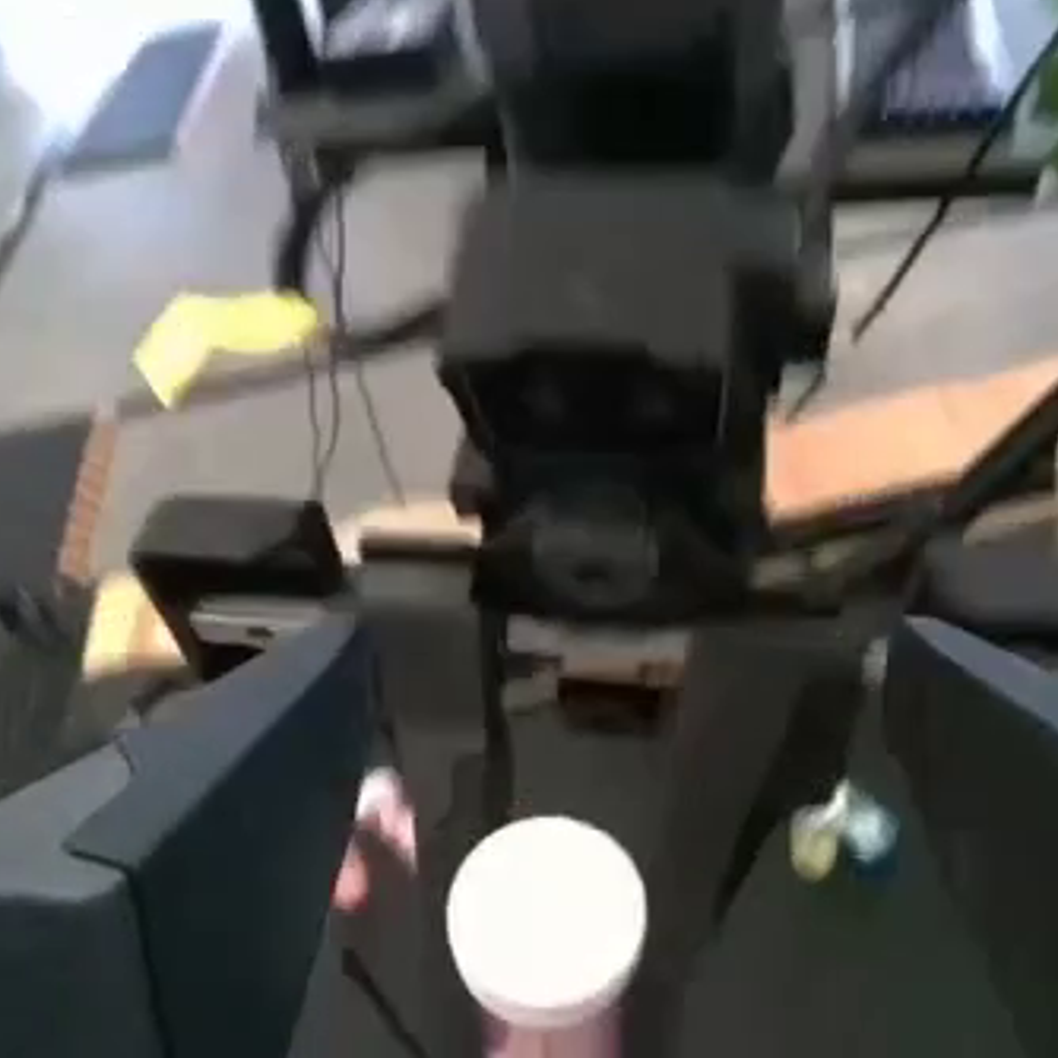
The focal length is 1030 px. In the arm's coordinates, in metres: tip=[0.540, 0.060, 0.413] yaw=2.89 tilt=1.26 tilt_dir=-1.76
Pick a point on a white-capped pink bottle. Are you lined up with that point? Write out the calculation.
White-capped pink bottle: at (549, 939)
Where the gripper would land, going straight down: (691, 965)
Offset right in the image ≈ -0.017 m
Offset up in the image ≈ -0.007 m (as if seen from straight overhead; perspective puts the point's pixel above the landing spot)
Image right, in the arm's axes = (cos(yaw), sin(yaw)) = (cos(2.89), sin(2.89)) = (-0.969, 0.249)
Image up, in the arm's axes = (-sin(yaw), cos(yaw)) = (-0.249, -0.969)
Move = offset right · image right + offset up · image up = -0.017 · (-0.969, 0.249) + (-0.007) · (-0.249, -0.969) = (0.018, 0.003) m
Goal = tip + move = (0.540, 0.060) + (0.018, 0.003) = (0.558, 0.063) m
Length of the move = √(0.018² + 0.003²) = 0.018 m
Lined up (within 0.02 m)? 0.018 < 0.02, so yes
